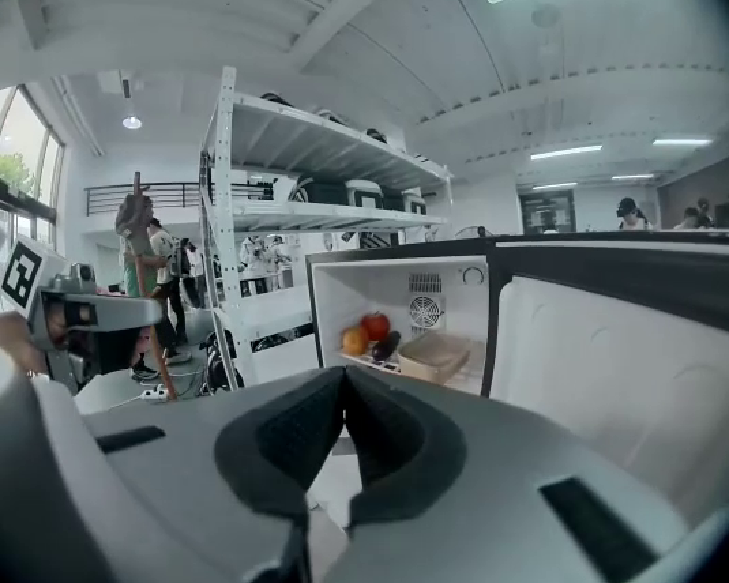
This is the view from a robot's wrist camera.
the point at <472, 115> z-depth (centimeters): 189.4
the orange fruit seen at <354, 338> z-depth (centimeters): 49.9
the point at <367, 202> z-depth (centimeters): 124.4
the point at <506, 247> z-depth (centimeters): 17.5
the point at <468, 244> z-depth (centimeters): 26.1
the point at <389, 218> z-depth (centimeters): 112.7
